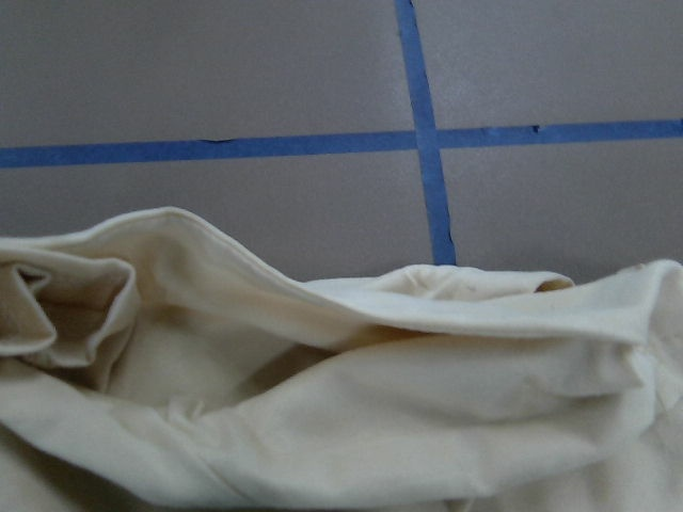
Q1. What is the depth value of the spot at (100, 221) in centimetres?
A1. 20.8

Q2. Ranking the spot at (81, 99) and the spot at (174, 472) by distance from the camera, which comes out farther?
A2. spot at (81, 99)

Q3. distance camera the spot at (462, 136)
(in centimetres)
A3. 22.9

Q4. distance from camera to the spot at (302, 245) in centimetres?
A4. 20.8

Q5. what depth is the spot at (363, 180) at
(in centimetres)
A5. 22.0

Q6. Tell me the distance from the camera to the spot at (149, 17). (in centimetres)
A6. 24.3

